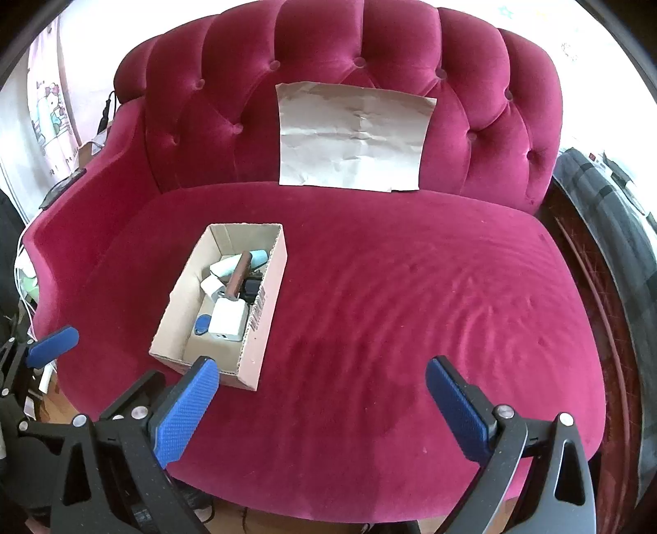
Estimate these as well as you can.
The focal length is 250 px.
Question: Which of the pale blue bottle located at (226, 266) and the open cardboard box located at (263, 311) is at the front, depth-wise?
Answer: the open cardboard box

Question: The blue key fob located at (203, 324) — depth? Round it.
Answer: 31 cm

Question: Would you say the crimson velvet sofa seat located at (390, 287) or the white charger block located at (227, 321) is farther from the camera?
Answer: the crimson velvet sofa seat

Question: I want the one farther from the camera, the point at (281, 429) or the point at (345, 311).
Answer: the point at (345, 311)

